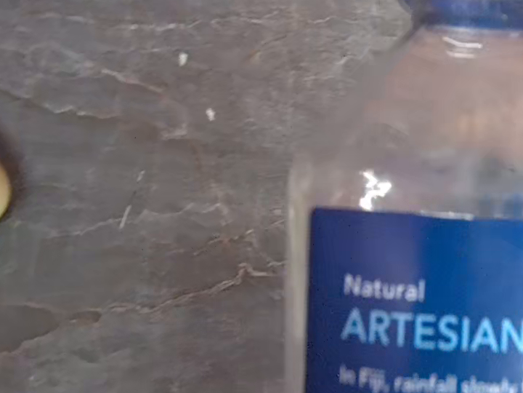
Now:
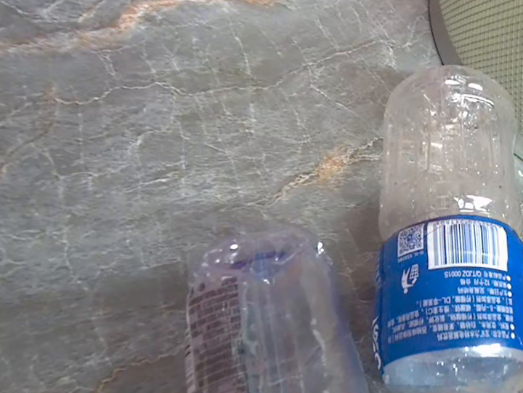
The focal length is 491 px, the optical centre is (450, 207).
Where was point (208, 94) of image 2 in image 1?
[393, 40]
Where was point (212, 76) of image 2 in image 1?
[397, 26]
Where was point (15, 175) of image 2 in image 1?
[263, 61]
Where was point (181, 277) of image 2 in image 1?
hidden
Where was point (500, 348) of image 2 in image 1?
out of view
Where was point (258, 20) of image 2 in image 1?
out of view
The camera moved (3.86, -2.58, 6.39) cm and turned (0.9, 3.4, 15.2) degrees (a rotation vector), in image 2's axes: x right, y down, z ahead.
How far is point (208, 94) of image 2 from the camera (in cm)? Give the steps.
Same point in image 1: (393, 40)
Lens distortion: small, but non-square pixels can throw off triangulation
Estimated depth ≈ 23.0 cm
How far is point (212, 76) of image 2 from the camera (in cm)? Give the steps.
Same point in image 1: (397, 26)
Lens distortion: small, but non-square pixels can throw off triangulation
Estimated depth ≈ 23.4 cm
